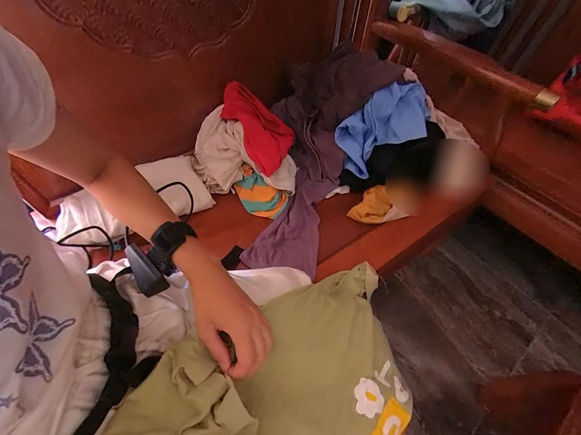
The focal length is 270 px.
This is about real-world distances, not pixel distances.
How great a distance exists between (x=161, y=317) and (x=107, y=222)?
297 mm

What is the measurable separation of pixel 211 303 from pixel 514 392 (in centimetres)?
93.2

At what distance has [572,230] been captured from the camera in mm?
756

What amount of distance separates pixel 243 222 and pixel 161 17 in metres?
0.424

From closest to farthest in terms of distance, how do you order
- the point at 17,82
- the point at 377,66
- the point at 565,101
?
the point at 17,82 → the point at 377,66 → the point at 565,101

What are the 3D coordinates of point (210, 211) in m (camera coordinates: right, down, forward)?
(-0.188, -0.015, 0.623)

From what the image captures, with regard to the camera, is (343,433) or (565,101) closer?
(343,433)

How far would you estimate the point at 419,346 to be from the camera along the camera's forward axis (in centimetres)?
85.8

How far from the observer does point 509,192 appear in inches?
31.90

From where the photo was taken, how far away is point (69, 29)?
426mm

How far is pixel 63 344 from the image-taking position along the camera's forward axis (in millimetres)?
241

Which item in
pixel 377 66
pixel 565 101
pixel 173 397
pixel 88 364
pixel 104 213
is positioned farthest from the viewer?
pixel 565 101

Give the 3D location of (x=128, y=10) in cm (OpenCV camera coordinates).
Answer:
(-28.1, -35.8, 45.7)

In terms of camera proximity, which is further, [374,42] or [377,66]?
[374,42]

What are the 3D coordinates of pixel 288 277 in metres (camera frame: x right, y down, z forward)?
(-0.003, 0.099, 0.439)

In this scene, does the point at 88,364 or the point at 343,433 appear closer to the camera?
the point at 88,364

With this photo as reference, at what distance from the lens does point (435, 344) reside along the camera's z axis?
0.869m

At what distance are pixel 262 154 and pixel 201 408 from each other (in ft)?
1.554

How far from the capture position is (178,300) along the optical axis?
365mm

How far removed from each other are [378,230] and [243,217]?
320 millimetres

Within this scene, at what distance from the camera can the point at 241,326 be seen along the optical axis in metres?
0.293

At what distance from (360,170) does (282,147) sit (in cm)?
19.1

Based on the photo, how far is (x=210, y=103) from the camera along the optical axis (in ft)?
2.242
